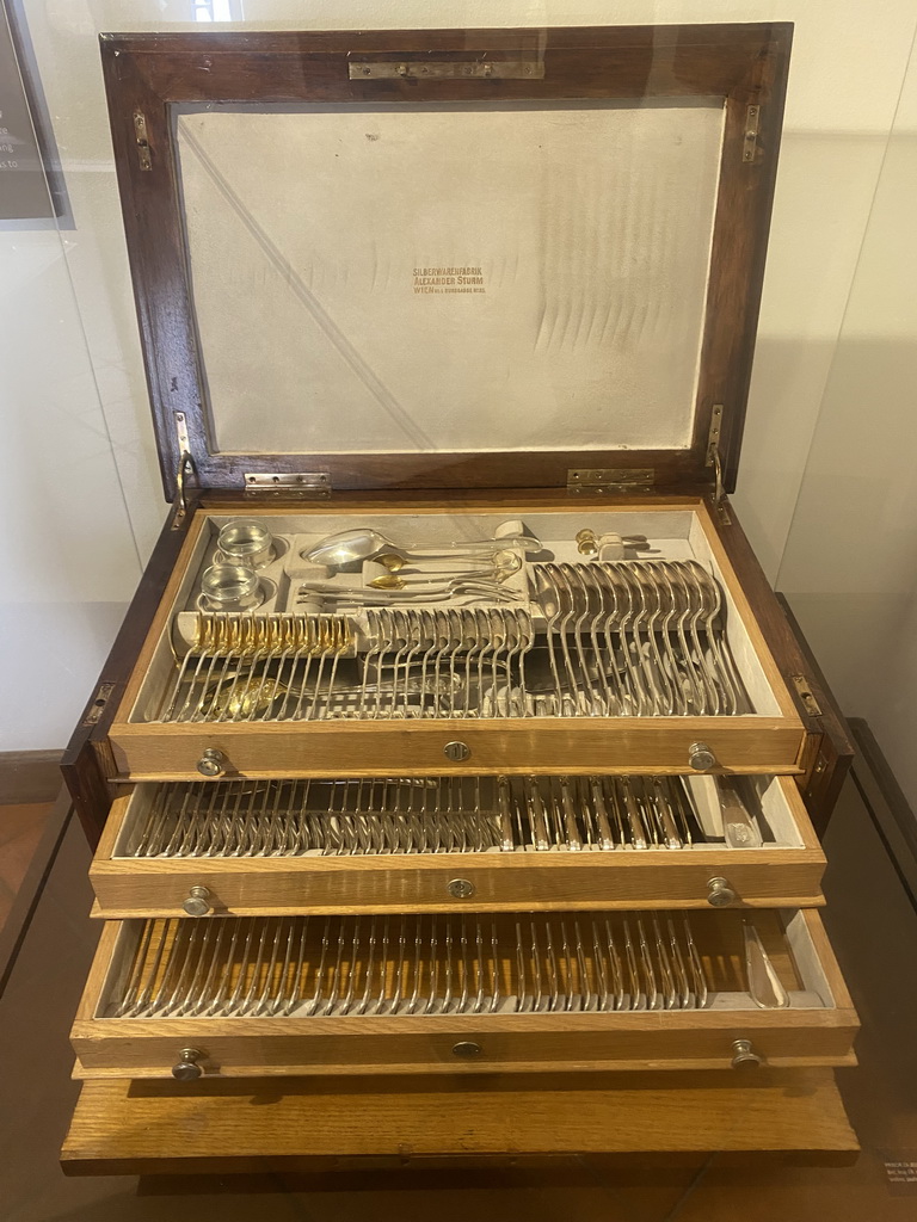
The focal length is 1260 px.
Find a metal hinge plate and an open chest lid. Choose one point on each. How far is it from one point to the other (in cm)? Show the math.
Metal hinge plate: at (445, 69), depth ≈ 99.6 cm
Open chest lid: at (450, 250), depth ≈ 107.1 cm
Difference in the image plane ≈ 12.1 cm
Depth difference = 107.1 − 99.6 = 7.5 cm
Distance = √(difference in the image plane² + depth difference²) = √(12.1² + 7.5²) = 14.2 cm
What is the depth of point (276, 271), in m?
1.072
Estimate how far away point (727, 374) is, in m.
1.104
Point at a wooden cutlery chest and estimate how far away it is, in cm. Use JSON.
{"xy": [449, 615], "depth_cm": 105.4}
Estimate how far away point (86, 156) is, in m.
1.134
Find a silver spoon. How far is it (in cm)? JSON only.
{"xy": [398, 555], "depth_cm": 114.2}
